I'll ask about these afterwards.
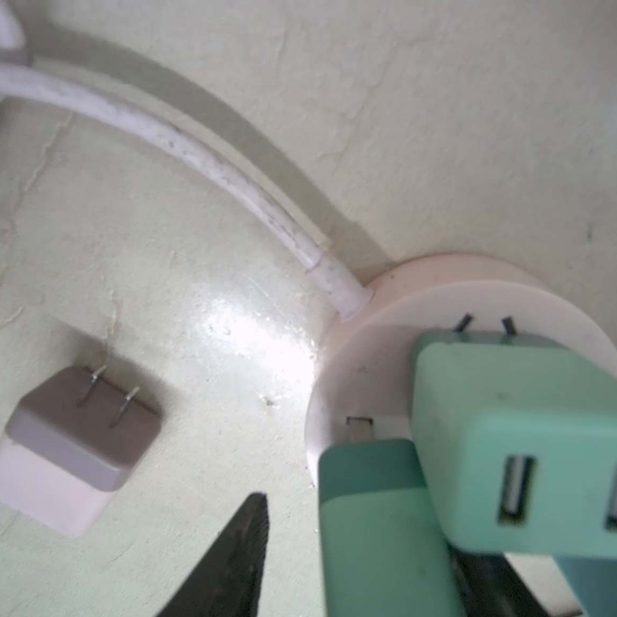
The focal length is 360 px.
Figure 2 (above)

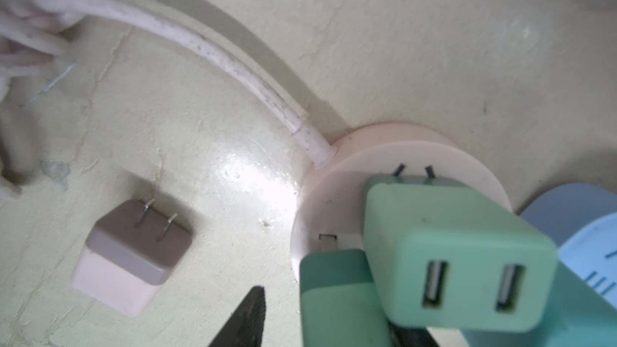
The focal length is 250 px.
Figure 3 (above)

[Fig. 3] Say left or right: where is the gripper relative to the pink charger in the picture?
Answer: right
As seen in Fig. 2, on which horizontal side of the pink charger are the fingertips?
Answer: right
